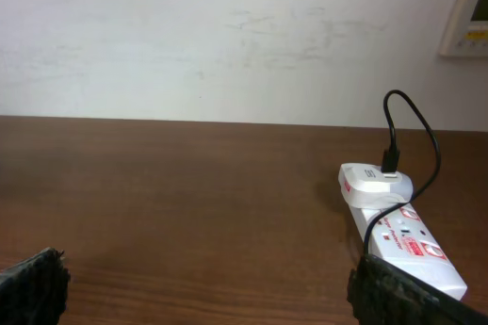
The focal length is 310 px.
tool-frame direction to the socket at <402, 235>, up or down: down
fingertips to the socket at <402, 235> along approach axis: 17.3 cm
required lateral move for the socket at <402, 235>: right
